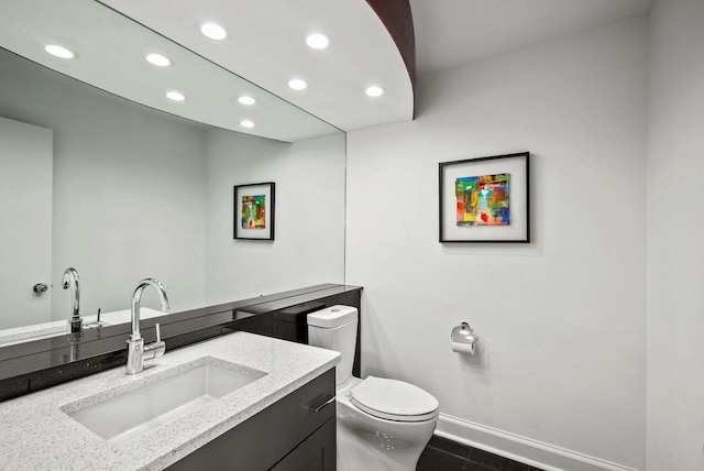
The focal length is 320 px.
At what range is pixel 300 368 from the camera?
116cm

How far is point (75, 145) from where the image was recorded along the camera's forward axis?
1216 millimetres

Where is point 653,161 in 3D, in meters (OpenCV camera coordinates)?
(1.52, -0.37, 1.62)

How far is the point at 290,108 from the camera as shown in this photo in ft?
7.28

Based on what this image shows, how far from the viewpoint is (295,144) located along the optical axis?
2375mm

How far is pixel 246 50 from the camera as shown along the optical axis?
4.95 feet

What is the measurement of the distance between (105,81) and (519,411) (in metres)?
2.80

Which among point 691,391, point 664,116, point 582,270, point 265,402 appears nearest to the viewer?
point 265,402

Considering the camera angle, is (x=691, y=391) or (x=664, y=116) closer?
(x=691, y=391)

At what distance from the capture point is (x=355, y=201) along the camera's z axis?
2.61 m

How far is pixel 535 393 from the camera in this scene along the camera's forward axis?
6.48 ft

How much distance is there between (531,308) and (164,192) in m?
2.14

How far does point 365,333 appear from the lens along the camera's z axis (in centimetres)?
255

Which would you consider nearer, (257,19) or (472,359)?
(257,19)

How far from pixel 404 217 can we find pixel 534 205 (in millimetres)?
843

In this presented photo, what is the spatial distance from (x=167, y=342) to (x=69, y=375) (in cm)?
31

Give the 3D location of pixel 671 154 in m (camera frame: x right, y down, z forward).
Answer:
(1.42, -0.36, 1.44)

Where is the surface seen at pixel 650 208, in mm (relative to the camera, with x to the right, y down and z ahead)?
(1538, -139, 1661)

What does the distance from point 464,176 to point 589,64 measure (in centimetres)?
90

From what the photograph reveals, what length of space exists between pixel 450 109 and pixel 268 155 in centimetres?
128

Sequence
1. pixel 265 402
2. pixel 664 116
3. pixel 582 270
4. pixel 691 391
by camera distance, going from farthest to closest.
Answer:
pixel 582 270
pixel 664 116
pixel 691 391
pixel 265 402

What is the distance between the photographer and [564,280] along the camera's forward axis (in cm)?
191

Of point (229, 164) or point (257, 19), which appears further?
point (229, 164)
